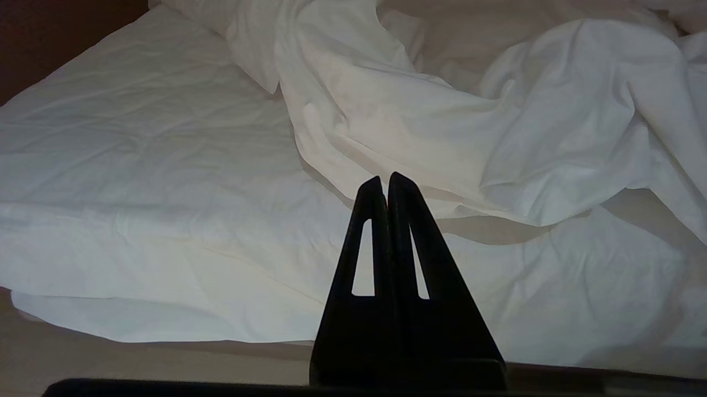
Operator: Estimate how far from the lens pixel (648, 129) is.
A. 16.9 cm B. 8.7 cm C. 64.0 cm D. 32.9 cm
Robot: D
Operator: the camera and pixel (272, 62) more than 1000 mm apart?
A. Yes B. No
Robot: B
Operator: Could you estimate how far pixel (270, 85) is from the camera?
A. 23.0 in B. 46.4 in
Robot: A
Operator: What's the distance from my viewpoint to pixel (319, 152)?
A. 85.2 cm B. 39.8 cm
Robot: B
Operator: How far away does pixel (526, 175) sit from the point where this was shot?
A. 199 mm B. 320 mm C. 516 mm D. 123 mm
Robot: B
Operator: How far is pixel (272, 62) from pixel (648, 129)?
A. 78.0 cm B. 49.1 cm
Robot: B
